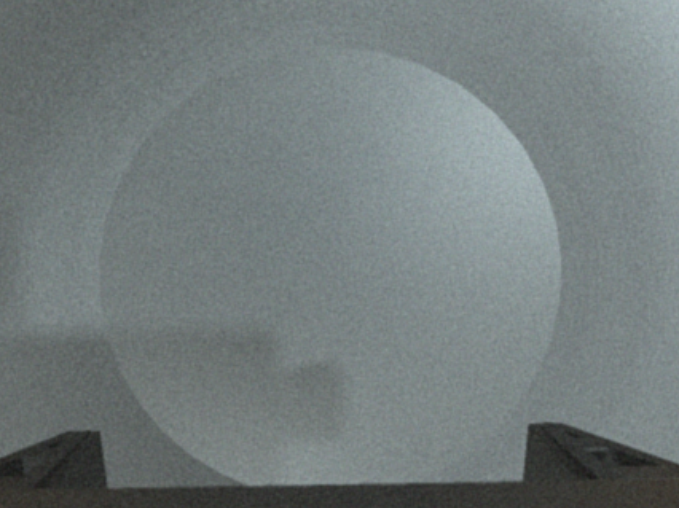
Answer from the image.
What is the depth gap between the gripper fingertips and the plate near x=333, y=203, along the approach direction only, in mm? 80 mm
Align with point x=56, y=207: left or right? left
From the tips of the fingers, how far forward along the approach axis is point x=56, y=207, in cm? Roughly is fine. 8 cm
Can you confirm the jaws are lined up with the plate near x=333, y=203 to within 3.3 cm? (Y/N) N
